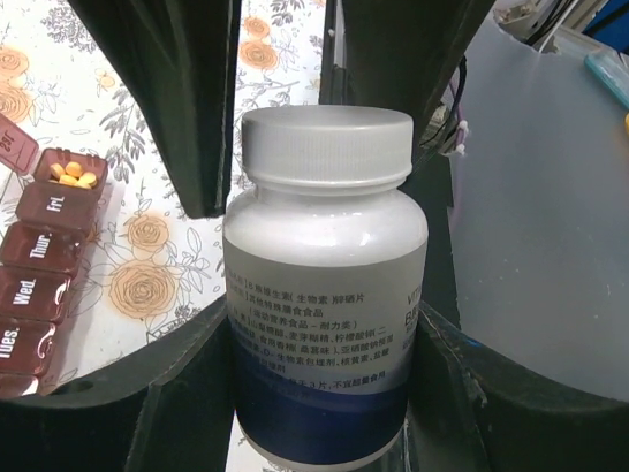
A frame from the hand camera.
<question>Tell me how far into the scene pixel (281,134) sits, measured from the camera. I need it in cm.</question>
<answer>9.0cm.</answer>
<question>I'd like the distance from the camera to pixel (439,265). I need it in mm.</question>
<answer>382mm.</answer>
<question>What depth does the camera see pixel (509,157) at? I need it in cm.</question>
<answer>49.7cm.</answer>
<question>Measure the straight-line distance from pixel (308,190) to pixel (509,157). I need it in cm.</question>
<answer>46.8cm.</answer>
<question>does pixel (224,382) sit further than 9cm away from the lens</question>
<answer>Yes.</answer>
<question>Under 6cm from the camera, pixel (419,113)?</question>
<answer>No.</answer>
